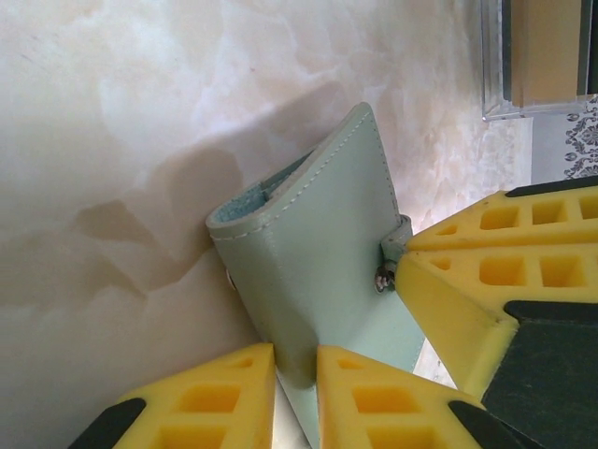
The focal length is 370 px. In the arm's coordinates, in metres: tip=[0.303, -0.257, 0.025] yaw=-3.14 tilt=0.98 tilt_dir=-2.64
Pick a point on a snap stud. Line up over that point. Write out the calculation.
Snap stud: at (382, 277)
Spot straight below the gripper: (295, 361)
Gap right in the picture ≈ 0.038 m
Gap up in the picture ≈ 0.018 m
Picture right, in the arm's axes = (cos(yaw), sin(yaw)) = (cos(-3.14), sin(-3.14)) = (-1.000, -0.002)
Picture up, in the arm's axes = (-sin(yaw), cos(yaw)) = (0.002, -1.000)
Move = gap right × picture right + gap up × picture up = 0.038 × (-1.000, -0.002) + 0.018 × (0.002, -1.000) = (-0.038, -0.018) m
New position = tip + move = (0.303, -0.257) + (-0.038, -0.018) = (0.265, -0.275) m
Length of the move = √((-0.038)² + (-0.018)²) = 0.042 m
Already lined up (within 0.02 m)? 0.042 ≥ 0.02, so no
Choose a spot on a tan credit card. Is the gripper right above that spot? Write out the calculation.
Tan credit card: at (547, 51)
Spot straight below the gripper: (295, 361)
Gap right in the picture ≈ 0.233 m
Gap up in the picture ≈ 0.150 m
Picture right, in the arm's axes = (cos(yaw), sin(yaw)) = (cos(-3.14), sin(-3.14)) = (-1.000, -0.002)
Picture up, in the arm's axes = (-sin(yaw), cos(yaw)) = (0.002, -1.000)
Move = gap right × picture right + gap up × picture up = 0.233 × (-1.000, -0.002) + 0.150 × (0.002, -1.000) = (-0.233, -0.150) m
New position = tip + move = (0.303, -0.257) + (-0.233, -0.150) = (0.070, -0.407) m
Length of the move = √((-0.233)² + (-0.150)²) = 0.277 m
Lined up (within 0.02 m)? 0.277 ≥ 0.02, so no
